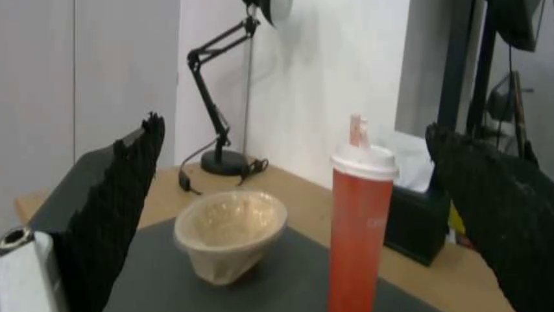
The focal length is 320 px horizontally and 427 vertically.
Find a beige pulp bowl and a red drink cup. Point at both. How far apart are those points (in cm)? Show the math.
Beige pulp bowl: at (226, 230), depth: about 57.0 cm
Red drink cup: at (364, 173), depth: about 37.5 cm
Difference across the image: about 21.5 cm
Depth difference = 57.0 - 37.5 = 19.5 cm
Distance = sqrt(difference across the image^2 + depth difference^2) = sqrt(21.5^2 + 19.5^2) = 29.0 cm
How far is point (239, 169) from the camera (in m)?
0.94
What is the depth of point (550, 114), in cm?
213.3
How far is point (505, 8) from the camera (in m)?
0.66
